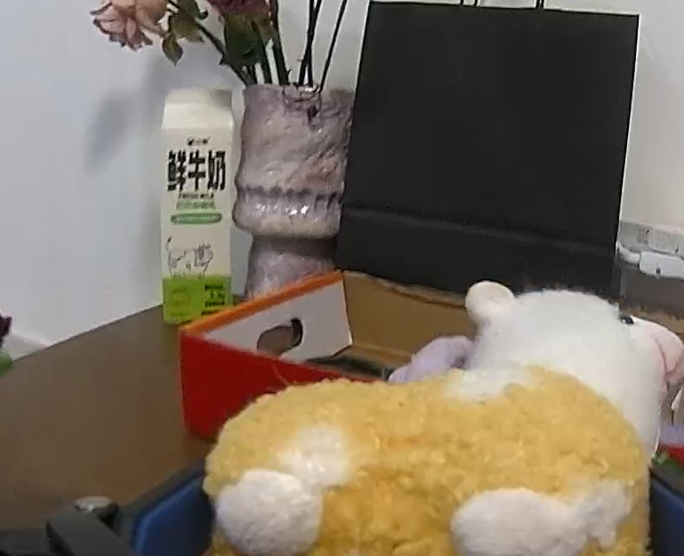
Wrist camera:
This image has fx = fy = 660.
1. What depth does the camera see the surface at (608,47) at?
~0.493 meters.
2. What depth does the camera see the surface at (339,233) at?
~0.629 meters.
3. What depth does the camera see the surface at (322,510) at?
~0.104 meters.
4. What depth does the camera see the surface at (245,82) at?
~0.656 meters.
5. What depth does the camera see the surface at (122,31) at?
~0.562 meters.
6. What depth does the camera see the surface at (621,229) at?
~0.548 meters.
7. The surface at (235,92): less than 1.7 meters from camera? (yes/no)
Yes.
